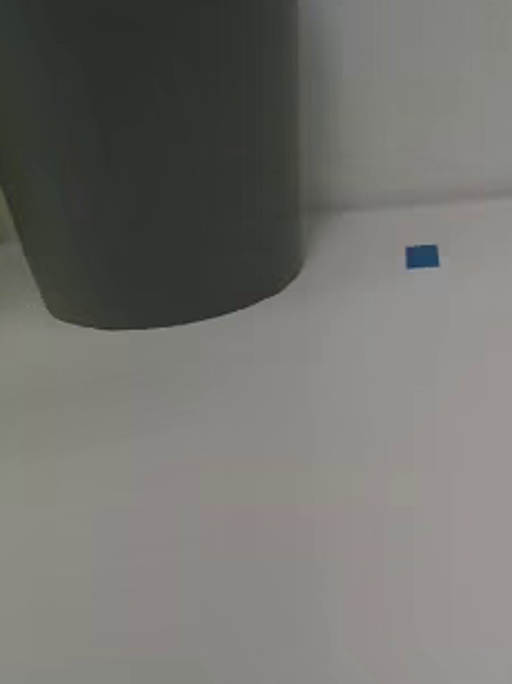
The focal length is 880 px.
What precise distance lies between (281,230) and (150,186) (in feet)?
0.27

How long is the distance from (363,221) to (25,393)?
0.27m

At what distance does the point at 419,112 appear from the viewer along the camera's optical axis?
22.92 inches

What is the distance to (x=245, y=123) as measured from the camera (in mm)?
435

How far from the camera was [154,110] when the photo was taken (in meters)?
0.41

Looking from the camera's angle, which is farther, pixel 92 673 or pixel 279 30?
pixel 279 30

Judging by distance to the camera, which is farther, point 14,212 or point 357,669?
point 14,212

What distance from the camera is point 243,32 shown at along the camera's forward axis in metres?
0.41

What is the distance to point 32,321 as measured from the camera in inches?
19.44

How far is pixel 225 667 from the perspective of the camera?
0.24m

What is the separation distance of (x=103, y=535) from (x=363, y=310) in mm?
199

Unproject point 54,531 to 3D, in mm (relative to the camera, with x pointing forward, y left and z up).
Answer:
(311, 71, -67)

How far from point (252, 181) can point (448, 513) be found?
22.2 centimetres

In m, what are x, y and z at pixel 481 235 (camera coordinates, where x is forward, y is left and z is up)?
(0.534, -0.139, 0.066)

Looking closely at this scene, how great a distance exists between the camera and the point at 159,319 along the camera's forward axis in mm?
463

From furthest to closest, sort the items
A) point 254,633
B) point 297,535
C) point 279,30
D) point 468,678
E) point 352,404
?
point 279,30, point 352,404, point 297,535, point 254,633, point 468,678

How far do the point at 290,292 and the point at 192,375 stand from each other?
0.329ft

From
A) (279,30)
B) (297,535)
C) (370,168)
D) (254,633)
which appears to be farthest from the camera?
(370,168)

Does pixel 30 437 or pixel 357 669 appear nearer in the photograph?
pixel 357 669

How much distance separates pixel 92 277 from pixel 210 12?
0.473 feet

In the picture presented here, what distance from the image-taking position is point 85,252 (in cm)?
45.1

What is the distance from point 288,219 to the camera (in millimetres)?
482

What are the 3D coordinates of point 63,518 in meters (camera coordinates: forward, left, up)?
(0.317, 0.069, -0.064)
